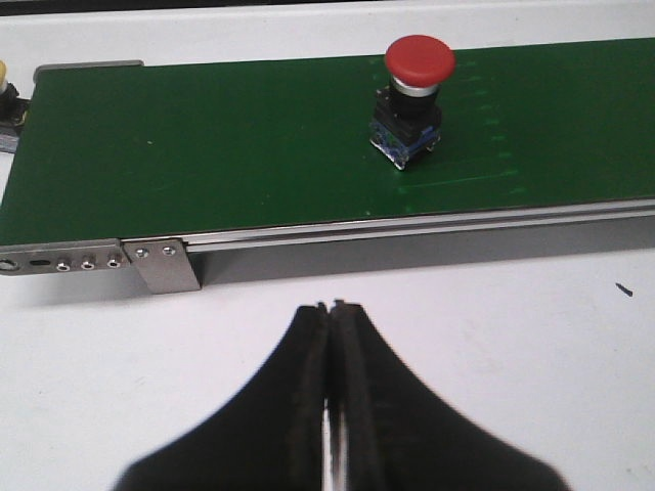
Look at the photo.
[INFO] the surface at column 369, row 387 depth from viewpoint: 80 mm
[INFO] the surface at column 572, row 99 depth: 366 mm
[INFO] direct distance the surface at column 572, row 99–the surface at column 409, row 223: 164 mm
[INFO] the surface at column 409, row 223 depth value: 310 mm
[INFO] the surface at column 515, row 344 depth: 338 mm
